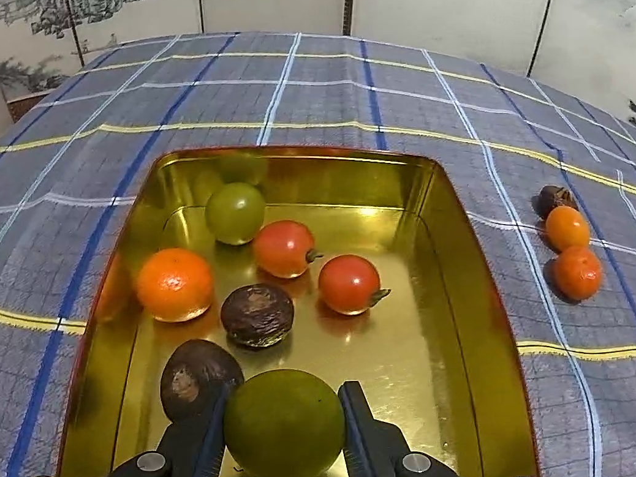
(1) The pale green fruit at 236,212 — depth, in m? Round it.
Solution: 0.21
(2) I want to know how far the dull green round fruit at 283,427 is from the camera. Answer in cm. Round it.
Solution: 10
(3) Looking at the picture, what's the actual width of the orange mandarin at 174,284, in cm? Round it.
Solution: 4
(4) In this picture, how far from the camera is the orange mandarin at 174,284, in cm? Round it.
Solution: 18
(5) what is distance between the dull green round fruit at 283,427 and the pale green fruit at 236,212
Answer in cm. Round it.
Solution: 14
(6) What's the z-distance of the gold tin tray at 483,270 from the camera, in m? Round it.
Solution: 0.16
